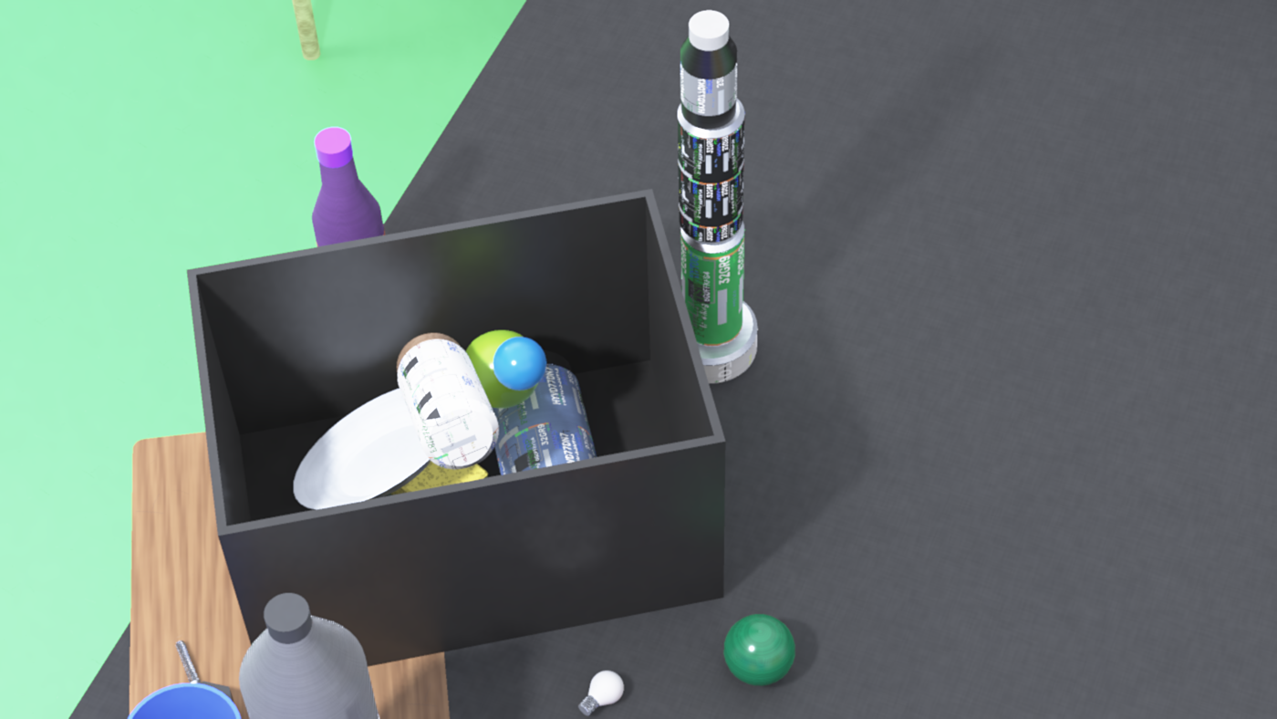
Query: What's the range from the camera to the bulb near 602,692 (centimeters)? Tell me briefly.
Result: 182 cm or so.
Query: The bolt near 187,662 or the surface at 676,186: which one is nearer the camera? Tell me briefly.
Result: The nearer one is the bolt near 187,662.
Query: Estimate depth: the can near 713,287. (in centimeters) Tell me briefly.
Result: Maybe 194 cm.
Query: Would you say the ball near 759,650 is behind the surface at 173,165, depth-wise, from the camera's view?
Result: No
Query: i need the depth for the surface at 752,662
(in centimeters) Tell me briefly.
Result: Maybe 180 cm.
